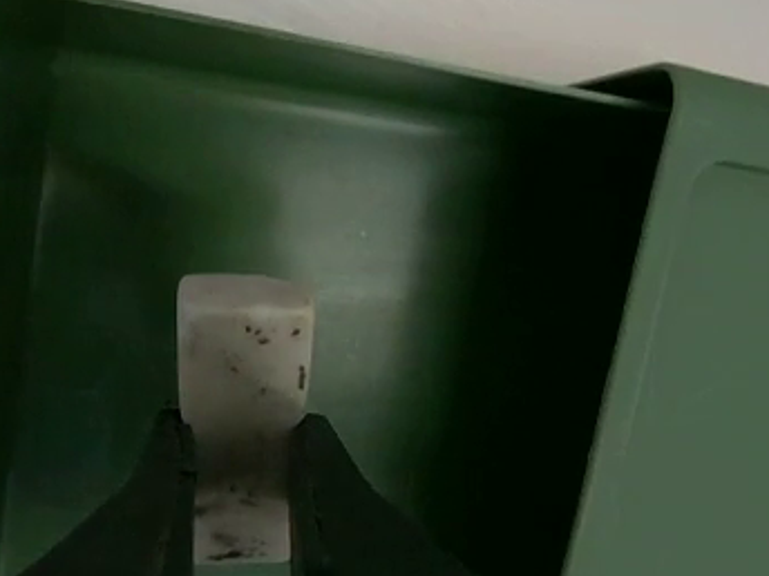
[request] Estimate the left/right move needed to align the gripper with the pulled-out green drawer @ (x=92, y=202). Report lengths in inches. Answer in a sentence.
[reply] I'd say 1.3 in to the left.
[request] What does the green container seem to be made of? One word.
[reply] Plastic
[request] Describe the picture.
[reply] A gripper's dark fingers are around a pale, dark-spotted block, over an open green drawer that looks otherwise empty.
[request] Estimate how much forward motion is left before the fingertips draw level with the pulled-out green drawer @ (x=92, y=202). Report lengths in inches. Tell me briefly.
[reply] Approximately 2.4 in.
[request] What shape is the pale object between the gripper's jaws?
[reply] It is a rectangular block with rounded edges.
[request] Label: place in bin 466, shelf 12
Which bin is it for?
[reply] It is for bin 466.
